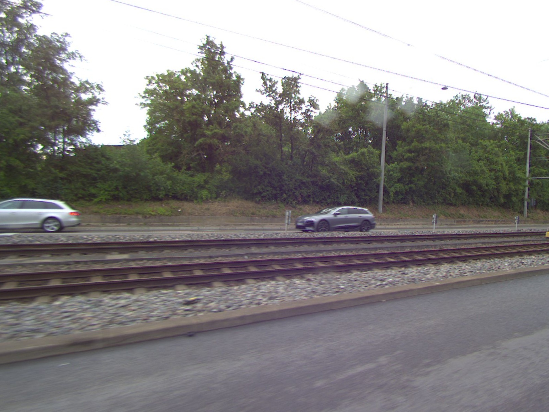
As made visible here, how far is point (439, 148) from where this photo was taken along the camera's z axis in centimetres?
3180

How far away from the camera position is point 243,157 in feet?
84.6

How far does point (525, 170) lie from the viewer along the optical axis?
45306mm

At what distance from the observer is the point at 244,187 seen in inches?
1054

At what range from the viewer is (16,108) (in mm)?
19936

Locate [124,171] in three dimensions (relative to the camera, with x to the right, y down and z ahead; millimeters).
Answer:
(-9082, -2033, 21468)

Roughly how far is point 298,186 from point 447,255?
61.0 feet

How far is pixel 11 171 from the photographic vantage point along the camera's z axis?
20.6 meters

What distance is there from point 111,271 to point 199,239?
15.9 feet

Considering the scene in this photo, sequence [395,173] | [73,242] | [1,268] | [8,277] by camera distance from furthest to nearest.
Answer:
1. [395,173]
2. [73,242]
3. [1,268]
4. [8,277]

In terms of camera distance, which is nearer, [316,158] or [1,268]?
[1,268]

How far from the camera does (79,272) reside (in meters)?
7.04

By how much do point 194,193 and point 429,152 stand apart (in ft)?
84.3

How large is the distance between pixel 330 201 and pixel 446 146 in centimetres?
1527

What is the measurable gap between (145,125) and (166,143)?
7413 mm

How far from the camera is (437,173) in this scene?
111 feet

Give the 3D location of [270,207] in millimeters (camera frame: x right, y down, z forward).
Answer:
(-301, 67, 25669)

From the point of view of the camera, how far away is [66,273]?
22.6 feet

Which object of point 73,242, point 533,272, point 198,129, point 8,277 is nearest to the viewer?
point 8,277

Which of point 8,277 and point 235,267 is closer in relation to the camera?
point 8,277

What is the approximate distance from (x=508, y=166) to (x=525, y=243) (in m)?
33.0

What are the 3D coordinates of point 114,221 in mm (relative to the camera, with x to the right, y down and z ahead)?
(-9258, 858, 20571)

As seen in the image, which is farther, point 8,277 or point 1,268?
point 1,268
